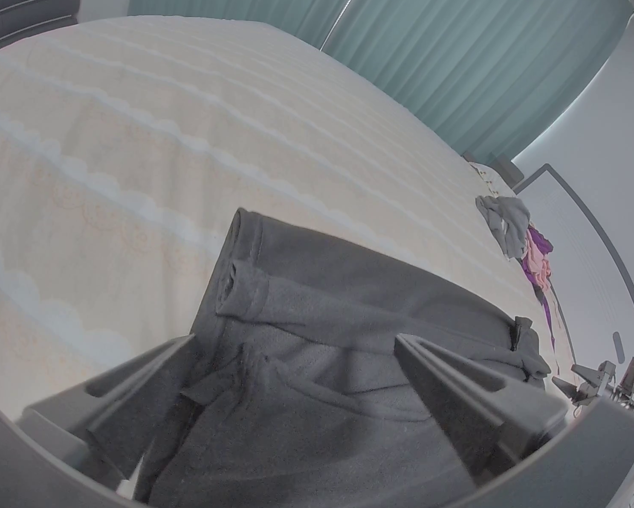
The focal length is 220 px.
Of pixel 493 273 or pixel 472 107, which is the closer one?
pixel 493 273

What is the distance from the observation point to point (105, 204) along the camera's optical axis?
0.094m

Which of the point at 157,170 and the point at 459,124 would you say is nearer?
the point at 157,170

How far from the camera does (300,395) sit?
98mm

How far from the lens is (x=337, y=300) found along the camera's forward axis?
129 millimetres

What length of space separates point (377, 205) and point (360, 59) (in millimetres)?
1466

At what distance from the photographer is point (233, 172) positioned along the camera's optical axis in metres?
0.158

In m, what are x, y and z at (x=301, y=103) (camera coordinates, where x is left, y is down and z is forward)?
(0.020, -0.225, 0.288)

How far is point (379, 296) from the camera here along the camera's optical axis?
0.152 meters

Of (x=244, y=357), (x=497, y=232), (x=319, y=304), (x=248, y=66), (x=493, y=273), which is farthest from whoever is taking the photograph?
(x=497, y=232)

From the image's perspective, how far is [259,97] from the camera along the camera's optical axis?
9.23 inches

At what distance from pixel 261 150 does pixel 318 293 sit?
0.466ft

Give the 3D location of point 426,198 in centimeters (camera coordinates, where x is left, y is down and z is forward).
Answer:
(-18.3, -8.9, 34.3)

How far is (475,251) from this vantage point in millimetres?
362

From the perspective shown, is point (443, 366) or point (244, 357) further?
point (244, 357)

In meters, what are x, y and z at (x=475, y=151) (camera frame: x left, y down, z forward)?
(-1.292, -0.782, 1.460)

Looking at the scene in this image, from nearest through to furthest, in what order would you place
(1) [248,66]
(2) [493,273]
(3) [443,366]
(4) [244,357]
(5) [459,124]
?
(3) [443,366] → (4) [244,357] → (1) [248,66] → (2) [493,273] → (5) [459,124]

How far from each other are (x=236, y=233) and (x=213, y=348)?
62mm

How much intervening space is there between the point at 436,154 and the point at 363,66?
987mm

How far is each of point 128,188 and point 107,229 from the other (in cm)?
3.2

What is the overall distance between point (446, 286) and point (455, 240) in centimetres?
15.8

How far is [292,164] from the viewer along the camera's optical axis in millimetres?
198

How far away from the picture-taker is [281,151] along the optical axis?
0.655 ft
